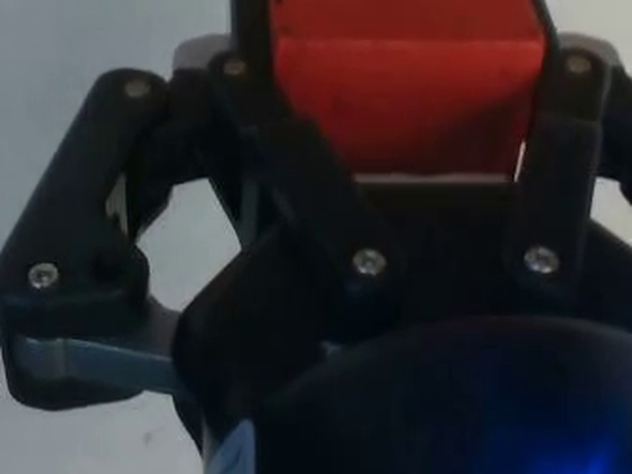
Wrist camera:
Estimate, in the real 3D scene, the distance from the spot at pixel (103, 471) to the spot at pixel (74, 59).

Approx. 25.3 centimeters

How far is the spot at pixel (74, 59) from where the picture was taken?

Approx. 44.0 centimeters

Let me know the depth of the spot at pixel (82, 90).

Approx. 45.0 centimeters

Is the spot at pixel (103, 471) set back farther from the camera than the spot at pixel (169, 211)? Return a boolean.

True

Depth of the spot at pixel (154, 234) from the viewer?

Approx. 50.1 centimeters

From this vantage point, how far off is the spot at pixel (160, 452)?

Approx. 59.8 centimeters

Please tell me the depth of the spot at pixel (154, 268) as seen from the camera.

Approx. 51.4 centimeters

